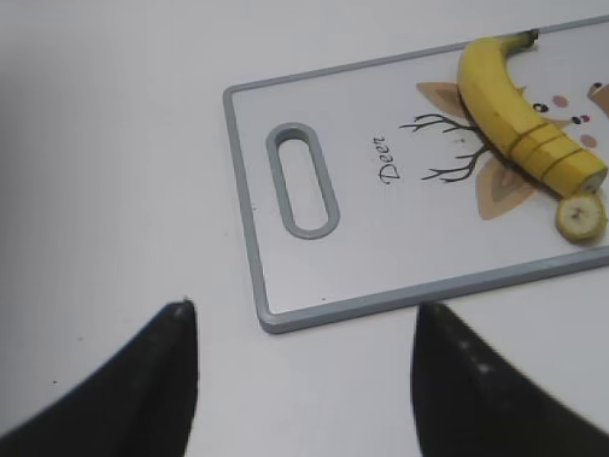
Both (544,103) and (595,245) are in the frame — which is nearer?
(595,245)

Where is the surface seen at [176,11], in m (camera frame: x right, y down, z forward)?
(-0.120, -0.204, 0.544)

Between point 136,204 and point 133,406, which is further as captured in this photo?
point 136,204

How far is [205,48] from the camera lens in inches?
20.11

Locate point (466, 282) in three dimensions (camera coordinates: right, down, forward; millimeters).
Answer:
(98, 33, 367)

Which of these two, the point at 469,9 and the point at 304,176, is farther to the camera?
the point at 469,9

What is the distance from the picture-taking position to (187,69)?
49.7 centimetres

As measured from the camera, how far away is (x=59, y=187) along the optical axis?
43.0 cm

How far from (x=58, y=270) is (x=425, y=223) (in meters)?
0.243

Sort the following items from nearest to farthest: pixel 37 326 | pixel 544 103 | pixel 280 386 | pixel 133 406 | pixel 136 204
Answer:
pixel 133 406 < pixel 280 386 < pixel 37 326 < pixel 136 204 < pixel 544 103

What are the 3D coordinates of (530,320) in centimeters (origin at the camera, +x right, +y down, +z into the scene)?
(13.1, 5.3, 35.7)

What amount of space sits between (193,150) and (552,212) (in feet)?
0.838

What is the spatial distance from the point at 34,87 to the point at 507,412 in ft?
1.660

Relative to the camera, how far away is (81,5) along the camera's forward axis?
557 millimetres

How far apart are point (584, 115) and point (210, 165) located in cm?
27.8

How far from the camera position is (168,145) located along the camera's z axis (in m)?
0.448

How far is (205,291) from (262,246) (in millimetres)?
46

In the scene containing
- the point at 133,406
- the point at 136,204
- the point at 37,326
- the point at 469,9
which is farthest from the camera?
the point at 469,9

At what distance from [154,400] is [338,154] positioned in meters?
0.350

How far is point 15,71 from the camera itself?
0.507 metres

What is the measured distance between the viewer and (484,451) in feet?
0.270

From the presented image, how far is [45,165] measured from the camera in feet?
1.454

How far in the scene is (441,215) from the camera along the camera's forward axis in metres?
0.395
